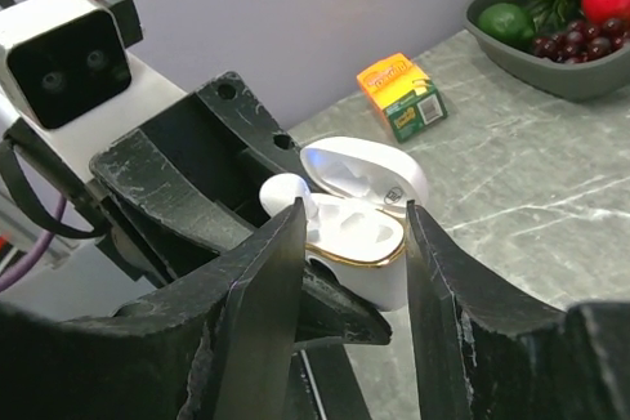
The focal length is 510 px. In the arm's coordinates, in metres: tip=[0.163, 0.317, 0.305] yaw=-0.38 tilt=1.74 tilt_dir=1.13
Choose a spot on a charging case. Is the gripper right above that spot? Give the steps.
Charging case: at (369, 179)
Going straight down, the gripper lands at: (375, 253)
Offset right in the picture: about 0.000 m
Offset up in the picture: about 0.028 m
Picture right, in the arm's axes = (cos(yaw), sin(yaw)) = (cos(-0.38), sin(-0.38)) = (0.929, -0.371)
Picture up, in the arm's axes = (-sin(yaw), cos(yaw)) = (0.371, 0.929)
Move = offset right * picture right + offset up * picture up = 0.000 * (0.929, -0.371) + 0.028 * (0.371, 0.929) = (0.010, 0.026) m
Goal = tip + move = (0.163, 0.317) + (0.010, 0.026) = (0.173, 0.343) m
Distance to move = sqrt(0.010^2 + 0.026^2) = 0.028 m
Lined up (within 0.02 m)? 0.028 >= 0.02, so no
